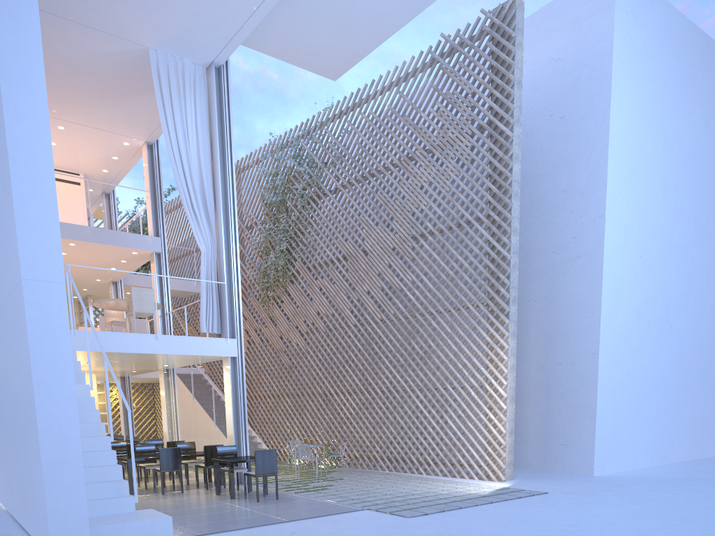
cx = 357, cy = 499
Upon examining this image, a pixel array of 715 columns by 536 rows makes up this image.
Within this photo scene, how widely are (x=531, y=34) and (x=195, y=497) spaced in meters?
5.73

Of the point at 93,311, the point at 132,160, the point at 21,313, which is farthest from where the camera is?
the point at 93,311

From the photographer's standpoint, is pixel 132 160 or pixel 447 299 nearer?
pixel 447 299

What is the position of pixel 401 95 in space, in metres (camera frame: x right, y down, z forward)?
(0.44, -4.06, 5.79)

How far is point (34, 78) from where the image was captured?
2.69 meters

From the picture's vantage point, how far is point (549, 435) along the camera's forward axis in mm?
6188

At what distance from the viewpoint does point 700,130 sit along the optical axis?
20.8 ft

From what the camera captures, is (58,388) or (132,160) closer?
(58,388)

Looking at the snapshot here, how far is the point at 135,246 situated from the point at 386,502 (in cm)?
450

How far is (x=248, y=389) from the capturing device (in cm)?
842

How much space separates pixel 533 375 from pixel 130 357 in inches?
163

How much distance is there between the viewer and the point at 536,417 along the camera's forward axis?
20.6 feet

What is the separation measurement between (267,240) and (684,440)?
580cm

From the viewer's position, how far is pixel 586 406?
581 cm

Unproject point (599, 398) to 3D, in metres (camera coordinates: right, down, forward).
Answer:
(2.41, -1.00, 5.73)

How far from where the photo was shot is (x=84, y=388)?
418cm

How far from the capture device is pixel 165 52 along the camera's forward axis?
486cm

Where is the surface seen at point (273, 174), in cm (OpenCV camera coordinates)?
(-110, -423, 749)

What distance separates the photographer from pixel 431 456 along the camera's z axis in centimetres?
766

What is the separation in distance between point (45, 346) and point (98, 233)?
425cm

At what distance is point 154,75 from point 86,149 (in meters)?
2.35

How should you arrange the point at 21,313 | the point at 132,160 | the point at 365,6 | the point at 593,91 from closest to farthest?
the point at 21,313 → the point at 365,6 → the point at 593,91 → the point at 132,160
